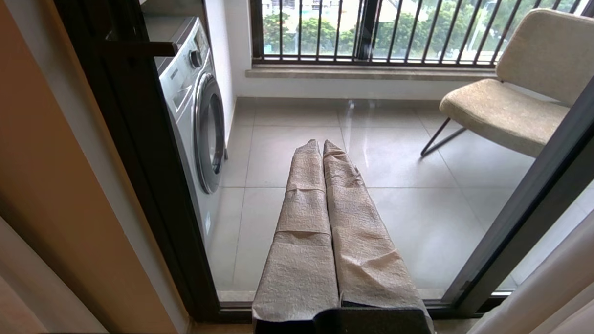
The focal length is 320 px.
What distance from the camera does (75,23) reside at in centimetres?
48.9

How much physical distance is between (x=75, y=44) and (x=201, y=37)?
77.0 centimetres

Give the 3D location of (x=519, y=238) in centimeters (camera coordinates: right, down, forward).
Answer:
(63.4, 20.5, 89.6)

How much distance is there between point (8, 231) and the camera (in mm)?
590

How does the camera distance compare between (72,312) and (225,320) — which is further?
(225,320)

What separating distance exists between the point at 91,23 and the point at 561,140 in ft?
3.123

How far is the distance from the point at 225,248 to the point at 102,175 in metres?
0.895

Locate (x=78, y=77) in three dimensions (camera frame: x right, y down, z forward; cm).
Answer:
(-37.2, -15.3, 53.7)

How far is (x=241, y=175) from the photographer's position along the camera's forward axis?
174.6 centimetres

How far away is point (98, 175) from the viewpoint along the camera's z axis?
0.592 meters

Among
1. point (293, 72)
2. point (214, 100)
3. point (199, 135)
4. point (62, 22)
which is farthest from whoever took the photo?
point (293, 72)

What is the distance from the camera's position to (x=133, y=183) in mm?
706

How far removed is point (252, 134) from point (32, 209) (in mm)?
1422

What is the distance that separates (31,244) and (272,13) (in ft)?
5.763

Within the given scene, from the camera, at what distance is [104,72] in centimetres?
54.0

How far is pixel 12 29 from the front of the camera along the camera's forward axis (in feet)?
1.383

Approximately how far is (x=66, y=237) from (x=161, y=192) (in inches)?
8.68

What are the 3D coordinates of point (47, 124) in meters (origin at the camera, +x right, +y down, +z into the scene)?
(-0.406, -0.068, 0.511)

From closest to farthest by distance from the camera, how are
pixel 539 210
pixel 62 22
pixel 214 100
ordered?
pixel 62 22, pixel 539 210, pixel 214 100

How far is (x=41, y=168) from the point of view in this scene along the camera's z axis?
0.565 m

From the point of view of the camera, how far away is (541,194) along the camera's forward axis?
795 millimetres

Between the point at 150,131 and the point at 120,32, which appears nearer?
the point at 120,32
